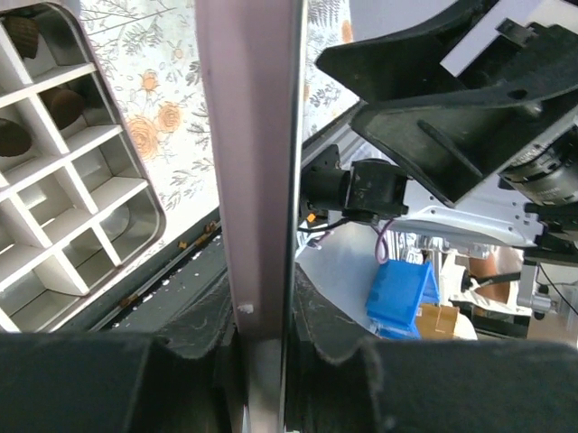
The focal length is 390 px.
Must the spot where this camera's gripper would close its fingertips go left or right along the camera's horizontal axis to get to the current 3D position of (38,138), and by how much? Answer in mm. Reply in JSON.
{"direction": "left", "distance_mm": 156}

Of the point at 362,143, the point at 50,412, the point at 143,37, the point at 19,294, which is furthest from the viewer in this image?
the point at 362,143

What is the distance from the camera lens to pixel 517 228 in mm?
520

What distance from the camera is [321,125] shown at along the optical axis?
2.084 feet

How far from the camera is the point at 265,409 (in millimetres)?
102

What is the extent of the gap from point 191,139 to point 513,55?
11.49 inches

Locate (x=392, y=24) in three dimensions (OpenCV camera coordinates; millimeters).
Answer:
(188, -351, 717)

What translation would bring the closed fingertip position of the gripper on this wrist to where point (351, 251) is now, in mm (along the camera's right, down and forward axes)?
(132, 49, 630)

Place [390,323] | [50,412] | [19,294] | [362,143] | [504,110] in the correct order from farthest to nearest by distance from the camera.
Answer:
1. [390,323]
2. [362,143]
3. [19,294]
4. [504,110]
5. [50,412]

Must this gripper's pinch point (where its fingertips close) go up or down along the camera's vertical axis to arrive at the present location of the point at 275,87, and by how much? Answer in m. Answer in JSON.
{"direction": "up", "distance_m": 0.038}

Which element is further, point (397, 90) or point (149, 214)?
point (149, 214)

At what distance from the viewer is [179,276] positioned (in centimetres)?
41.2

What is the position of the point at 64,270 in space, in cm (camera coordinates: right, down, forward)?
(-15.1, 3.6, 25.3)

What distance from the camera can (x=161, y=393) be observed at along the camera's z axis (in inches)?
1.54

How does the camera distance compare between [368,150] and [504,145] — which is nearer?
[504,145]

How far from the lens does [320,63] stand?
0.848 feet

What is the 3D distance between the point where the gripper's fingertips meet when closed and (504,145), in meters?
0.147

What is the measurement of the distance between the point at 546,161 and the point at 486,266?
4.343ft

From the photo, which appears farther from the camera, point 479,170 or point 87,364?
point 479,170

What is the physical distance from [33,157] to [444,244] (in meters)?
1.217

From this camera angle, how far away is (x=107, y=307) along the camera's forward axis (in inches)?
13.98

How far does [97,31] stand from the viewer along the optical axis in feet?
1.011

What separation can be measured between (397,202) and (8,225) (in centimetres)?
43.0

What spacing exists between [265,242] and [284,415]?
60 mm

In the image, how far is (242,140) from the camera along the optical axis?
58 millimetres

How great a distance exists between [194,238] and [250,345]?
1.228 ft

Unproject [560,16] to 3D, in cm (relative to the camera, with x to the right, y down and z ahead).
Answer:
(15.4, -11.4, 22.6)
